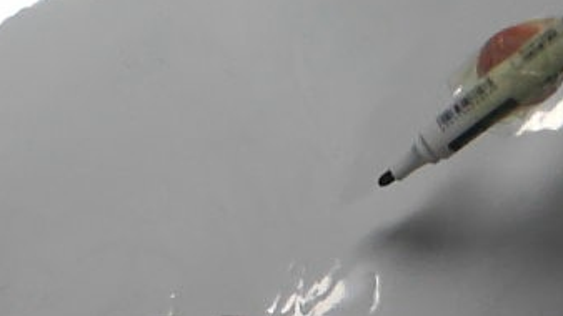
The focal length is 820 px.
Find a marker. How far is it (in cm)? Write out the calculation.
Pixel: (523, 77)
Endpoints: (477, 80), (505, 116)
Span in pixels = sqrt((505 - 477)^2 + (116 - 80)^2) = 46 px
Actual span: about 1.4 cm
Depth = focal length * actual span / span in pixels = 820 * 1.4 / 46 = 25.0 cm
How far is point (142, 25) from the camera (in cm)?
33.2
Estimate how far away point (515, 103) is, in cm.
26.3
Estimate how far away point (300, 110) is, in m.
0.333
